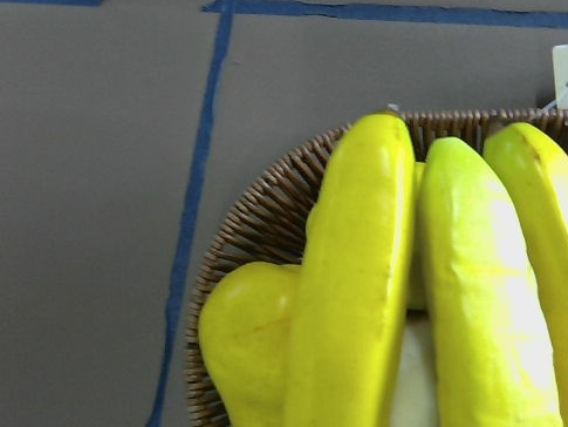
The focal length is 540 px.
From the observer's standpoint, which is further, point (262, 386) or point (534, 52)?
point (534, 52)

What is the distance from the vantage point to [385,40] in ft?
1.04

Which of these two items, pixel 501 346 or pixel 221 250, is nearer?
pixel 501 346

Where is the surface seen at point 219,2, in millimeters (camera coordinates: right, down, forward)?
(-41, -134, 342)

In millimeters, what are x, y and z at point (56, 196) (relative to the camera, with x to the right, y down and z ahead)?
(-145, -11, 353)

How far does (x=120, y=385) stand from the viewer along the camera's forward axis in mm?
330

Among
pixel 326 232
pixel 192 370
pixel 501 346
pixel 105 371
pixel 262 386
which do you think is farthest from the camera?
pixel 105 371

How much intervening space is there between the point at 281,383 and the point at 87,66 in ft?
0.81

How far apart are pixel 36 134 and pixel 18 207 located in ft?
0.16

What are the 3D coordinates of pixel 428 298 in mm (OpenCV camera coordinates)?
(54, 32, 200)

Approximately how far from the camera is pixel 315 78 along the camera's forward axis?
1.060ft

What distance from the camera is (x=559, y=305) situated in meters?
0.19

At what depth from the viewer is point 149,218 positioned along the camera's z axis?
33.7 centimetres

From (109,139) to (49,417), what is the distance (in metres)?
0.17

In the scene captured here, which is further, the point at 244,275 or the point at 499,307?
the point at 244,275

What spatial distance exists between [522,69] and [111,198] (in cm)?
25.7

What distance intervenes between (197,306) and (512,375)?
15.7 centimetres

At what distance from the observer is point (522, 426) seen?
6.75 inches

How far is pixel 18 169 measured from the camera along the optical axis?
36.1 centimetres

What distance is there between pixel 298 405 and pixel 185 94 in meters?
0.21

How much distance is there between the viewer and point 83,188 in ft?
1.15

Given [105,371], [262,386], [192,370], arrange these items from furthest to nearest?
[105,371] > [192,370] > [262,386]

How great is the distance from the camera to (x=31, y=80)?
1.201 feet
